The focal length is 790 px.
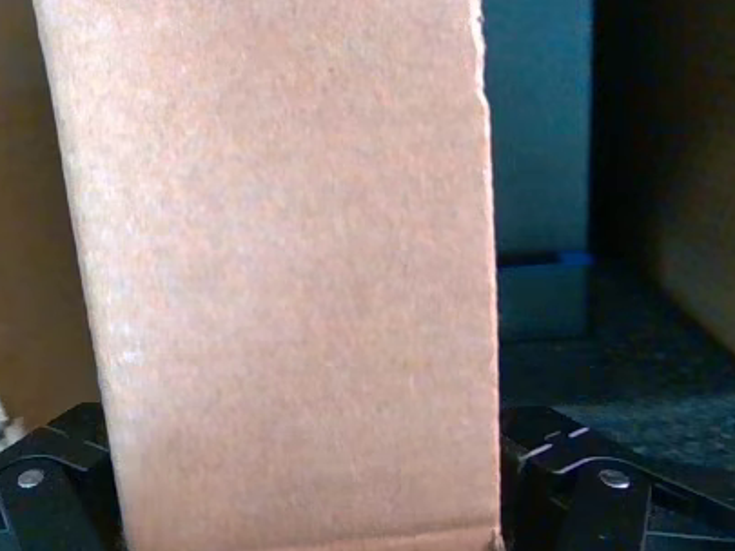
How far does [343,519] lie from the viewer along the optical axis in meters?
0.114

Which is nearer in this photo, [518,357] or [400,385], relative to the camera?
[400,385]

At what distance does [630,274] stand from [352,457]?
44.9 cm

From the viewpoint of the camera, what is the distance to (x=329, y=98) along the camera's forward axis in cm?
10.4

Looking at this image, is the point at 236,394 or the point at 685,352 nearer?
the point at 236,394

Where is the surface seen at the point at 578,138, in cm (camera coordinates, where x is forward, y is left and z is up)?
(46.5, -11.3, 7.4)

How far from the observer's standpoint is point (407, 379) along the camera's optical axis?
0.367 ft

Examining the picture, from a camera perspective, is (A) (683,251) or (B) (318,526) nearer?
(B) (318,526)

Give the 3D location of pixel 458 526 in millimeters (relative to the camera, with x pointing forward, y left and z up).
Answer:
(117, -13, -37)

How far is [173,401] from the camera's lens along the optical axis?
10.7 cm

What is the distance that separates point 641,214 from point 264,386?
44.4cm

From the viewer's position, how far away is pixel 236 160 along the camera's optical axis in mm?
103

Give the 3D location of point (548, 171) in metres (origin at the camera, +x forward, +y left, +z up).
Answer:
(0.467, -0.098, 0.057)

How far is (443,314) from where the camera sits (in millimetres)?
111

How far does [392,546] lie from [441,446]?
17 millimetres

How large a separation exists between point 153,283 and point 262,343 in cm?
1.7

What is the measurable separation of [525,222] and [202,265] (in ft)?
1.266

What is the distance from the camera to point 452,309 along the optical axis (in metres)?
0.111

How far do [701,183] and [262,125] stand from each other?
39.6 centimetres

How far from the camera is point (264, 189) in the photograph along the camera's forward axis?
104mm

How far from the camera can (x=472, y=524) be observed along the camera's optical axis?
4.62 inches
